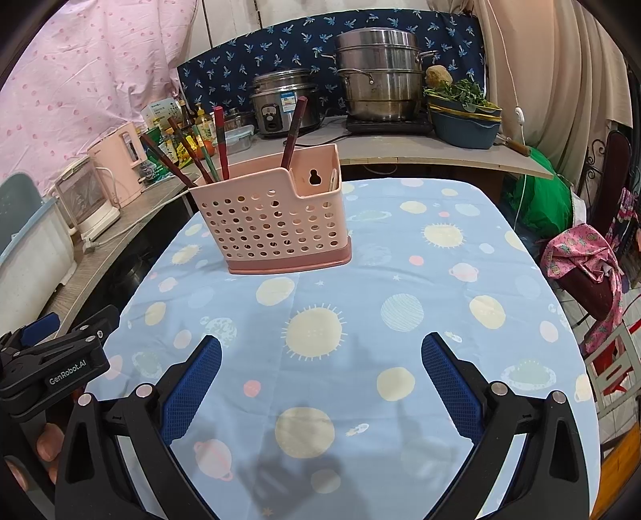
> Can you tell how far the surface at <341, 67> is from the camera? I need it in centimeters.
59
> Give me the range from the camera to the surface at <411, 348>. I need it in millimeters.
225
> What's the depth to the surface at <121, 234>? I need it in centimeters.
42
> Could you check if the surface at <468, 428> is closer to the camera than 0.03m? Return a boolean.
False
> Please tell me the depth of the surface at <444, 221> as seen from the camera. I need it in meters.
0.36
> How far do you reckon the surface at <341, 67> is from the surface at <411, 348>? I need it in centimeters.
80
